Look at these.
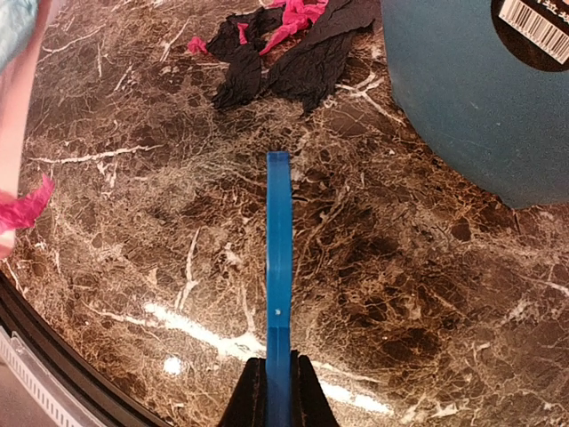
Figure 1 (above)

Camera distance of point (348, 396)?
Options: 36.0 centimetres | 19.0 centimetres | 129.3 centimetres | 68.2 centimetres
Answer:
19.0 centimetres
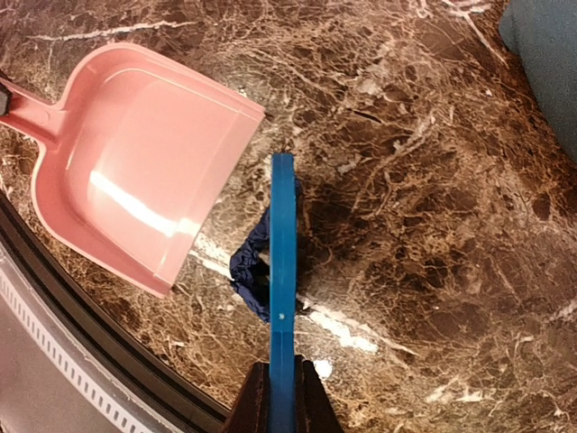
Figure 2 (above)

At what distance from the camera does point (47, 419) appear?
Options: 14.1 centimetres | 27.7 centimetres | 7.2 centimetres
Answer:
27.7 centimetres
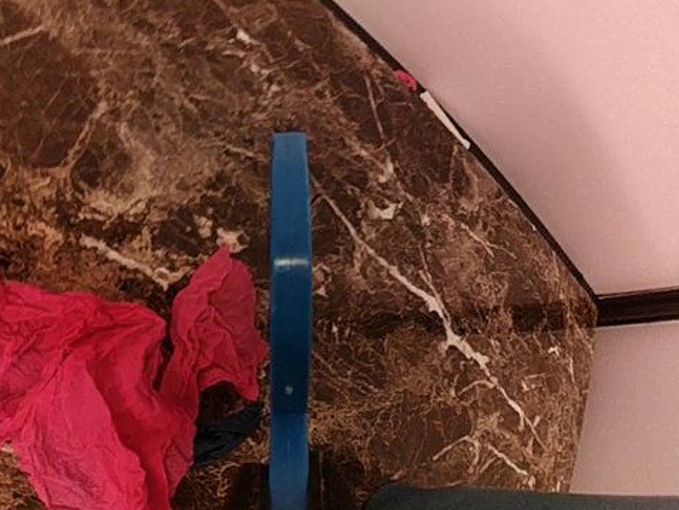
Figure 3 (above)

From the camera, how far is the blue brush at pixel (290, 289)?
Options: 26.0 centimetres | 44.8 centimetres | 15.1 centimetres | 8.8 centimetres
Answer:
8.8 centimetres
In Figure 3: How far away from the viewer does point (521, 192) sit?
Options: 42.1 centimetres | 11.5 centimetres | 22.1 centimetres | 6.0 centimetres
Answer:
42.1 centimetres
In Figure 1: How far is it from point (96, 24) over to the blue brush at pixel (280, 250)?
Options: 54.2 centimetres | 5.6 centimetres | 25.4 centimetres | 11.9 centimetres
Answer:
54.2 centimetres
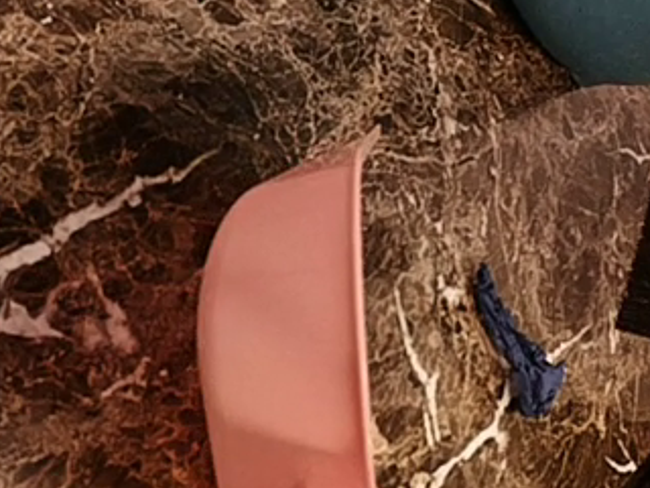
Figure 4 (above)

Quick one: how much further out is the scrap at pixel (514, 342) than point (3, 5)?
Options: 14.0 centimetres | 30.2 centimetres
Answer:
14.0 centimetres
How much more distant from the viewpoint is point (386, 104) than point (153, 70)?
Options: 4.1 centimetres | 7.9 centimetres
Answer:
7.9 centimetres
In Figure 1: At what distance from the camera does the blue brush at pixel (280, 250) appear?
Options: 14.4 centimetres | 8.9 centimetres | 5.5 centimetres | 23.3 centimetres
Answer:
8.9 centimetres
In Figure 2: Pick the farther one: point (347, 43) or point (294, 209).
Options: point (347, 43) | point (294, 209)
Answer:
point (347, 43)
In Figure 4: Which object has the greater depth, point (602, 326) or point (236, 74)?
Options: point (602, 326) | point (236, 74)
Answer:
point (602, 326)
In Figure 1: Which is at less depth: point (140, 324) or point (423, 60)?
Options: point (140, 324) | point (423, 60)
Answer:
point (423, 60)
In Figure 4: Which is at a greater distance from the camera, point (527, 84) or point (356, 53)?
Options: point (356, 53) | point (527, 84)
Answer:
point (527, 84)
